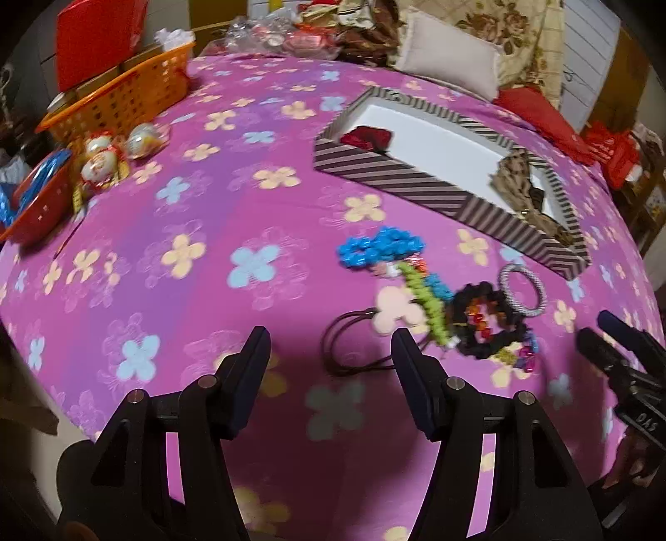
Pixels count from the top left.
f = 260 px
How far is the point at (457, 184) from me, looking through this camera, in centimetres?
25.5 cm
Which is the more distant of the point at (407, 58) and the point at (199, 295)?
the point at (407, 58)
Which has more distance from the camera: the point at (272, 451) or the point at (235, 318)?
the point at (235, 318)
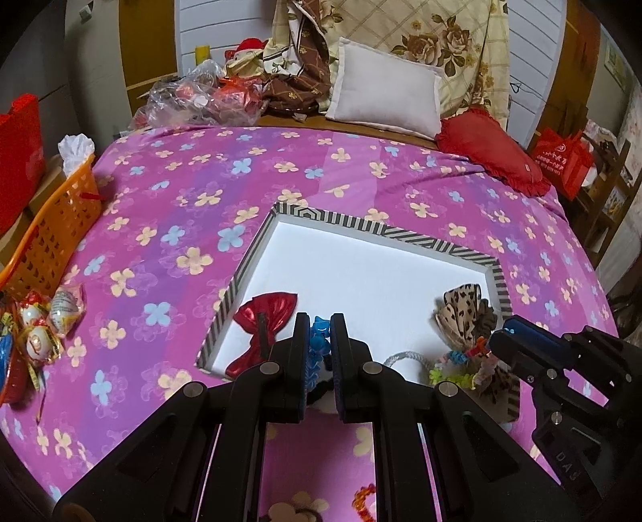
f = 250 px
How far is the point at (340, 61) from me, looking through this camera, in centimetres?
67.2 cm
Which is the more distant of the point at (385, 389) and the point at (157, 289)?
the point at (157, 289)
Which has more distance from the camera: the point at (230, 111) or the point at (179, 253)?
the point at (230, 111)
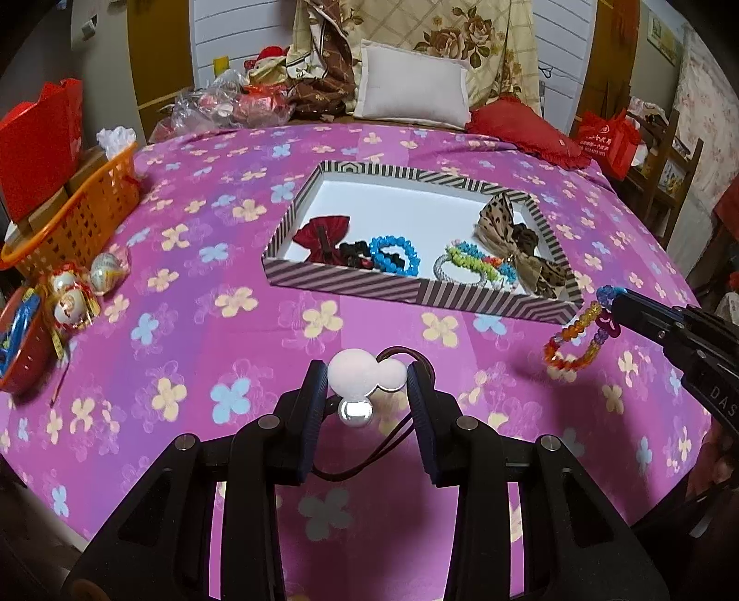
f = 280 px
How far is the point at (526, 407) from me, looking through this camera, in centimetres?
20.4 cm
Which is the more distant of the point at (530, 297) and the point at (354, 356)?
the point at (530, 297)
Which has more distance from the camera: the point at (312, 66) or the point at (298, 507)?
the point at (312, 66)
